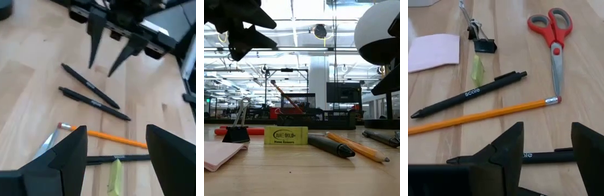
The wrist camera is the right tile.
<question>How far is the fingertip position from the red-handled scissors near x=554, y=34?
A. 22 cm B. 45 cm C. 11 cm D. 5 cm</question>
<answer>A</answer>
